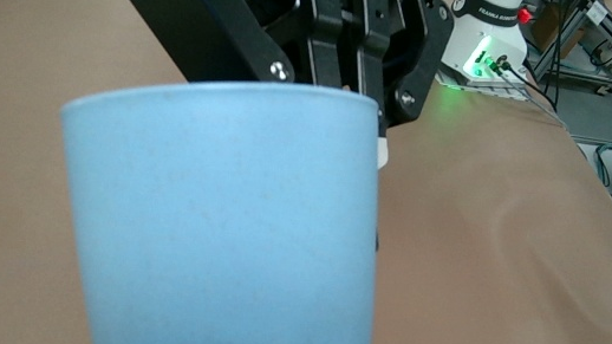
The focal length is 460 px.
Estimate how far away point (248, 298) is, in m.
0.096
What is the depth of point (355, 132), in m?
0.107
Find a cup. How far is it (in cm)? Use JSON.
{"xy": [223, 198], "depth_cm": 9.2}
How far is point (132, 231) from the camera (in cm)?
9.4
